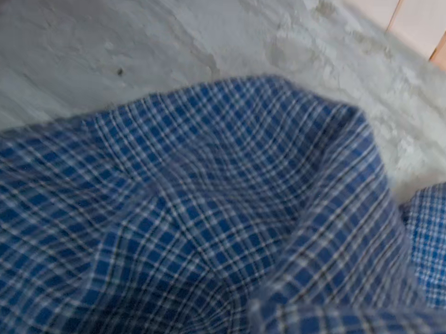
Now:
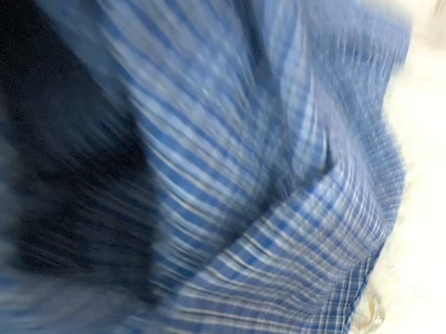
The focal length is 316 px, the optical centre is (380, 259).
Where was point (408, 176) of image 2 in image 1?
out of view
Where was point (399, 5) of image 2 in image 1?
out of view
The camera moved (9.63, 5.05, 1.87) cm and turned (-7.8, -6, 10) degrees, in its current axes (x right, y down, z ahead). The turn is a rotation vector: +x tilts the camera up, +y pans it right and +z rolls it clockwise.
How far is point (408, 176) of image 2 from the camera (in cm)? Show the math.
Match in image 1: out of view, so can't triangulate
Depth by eye ≈ 20.8 cm
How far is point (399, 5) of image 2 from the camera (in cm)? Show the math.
Match in image 1: out of view, so can't triangulate
Depth by eye ≈ 23.8 cm
